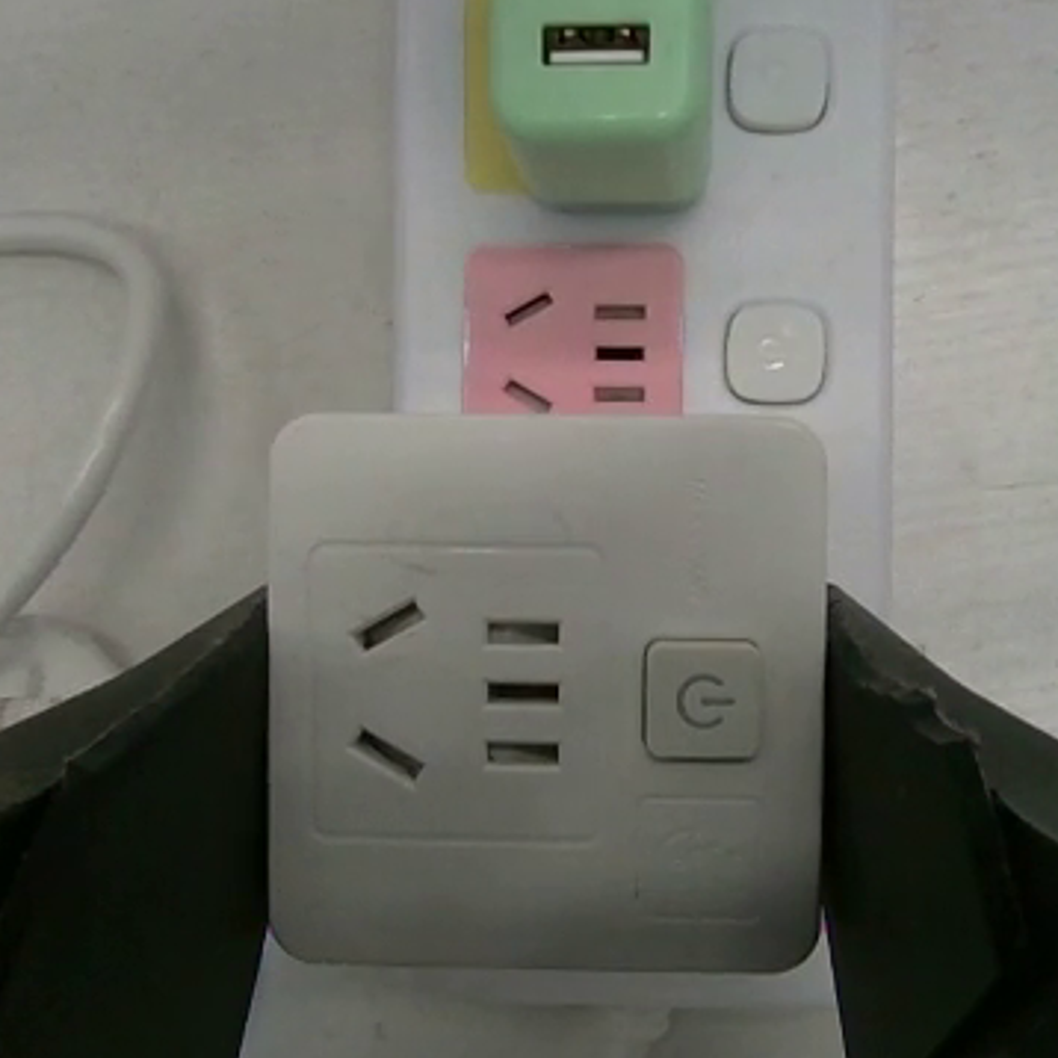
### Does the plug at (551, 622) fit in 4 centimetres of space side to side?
no

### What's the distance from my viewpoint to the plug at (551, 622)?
11.9 centimetres

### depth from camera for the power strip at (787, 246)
17.6 centimetres

